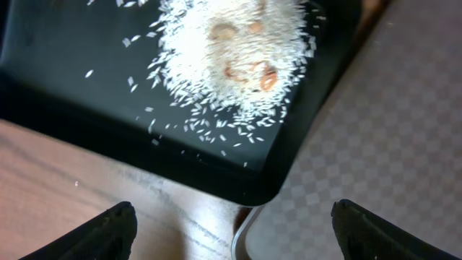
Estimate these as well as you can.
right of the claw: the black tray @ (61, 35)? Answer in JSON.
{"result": false}
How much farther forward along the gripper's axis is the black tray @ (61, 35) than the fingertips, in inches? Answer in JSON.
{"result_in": 5.4}
